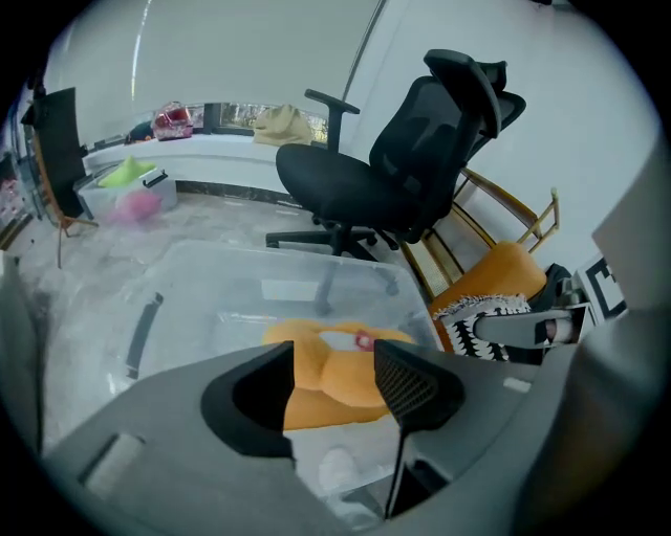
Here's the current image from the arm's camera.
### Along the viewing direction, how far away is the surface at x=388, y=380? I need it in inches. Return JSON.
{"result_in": 3.0}

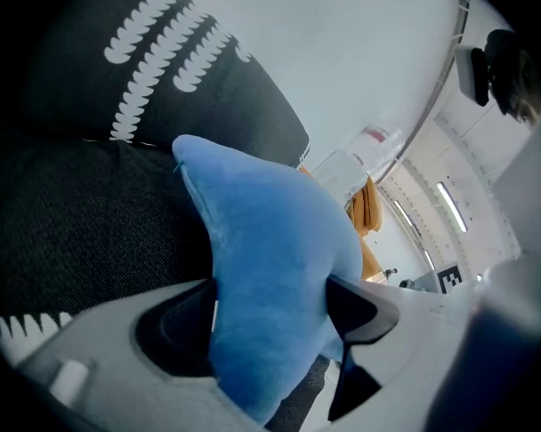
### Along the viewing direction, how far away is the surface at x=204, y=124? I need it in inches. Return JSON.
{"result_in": 8.7}

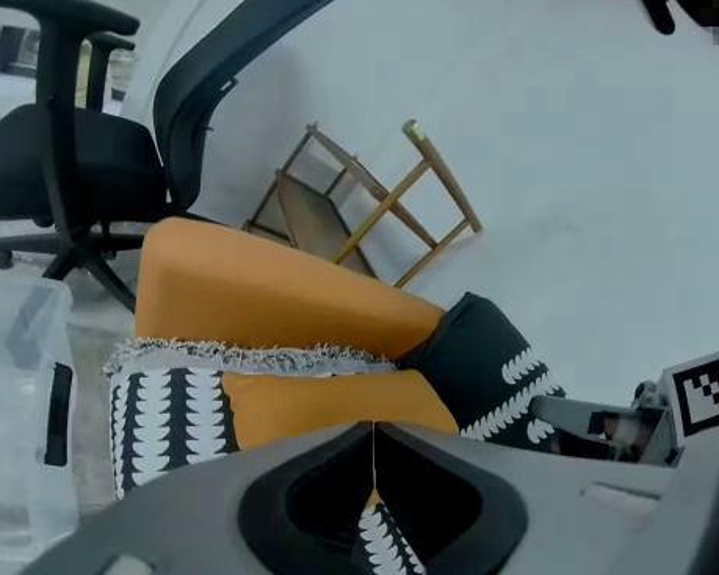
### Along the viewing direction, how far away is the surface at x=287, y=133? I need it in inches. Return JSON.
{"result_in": 33.3}

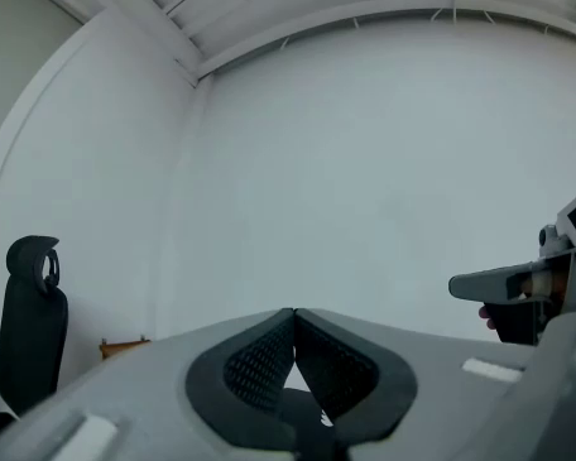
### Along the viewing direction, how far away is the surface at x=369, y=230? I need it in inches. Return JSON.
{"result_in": 25.9}

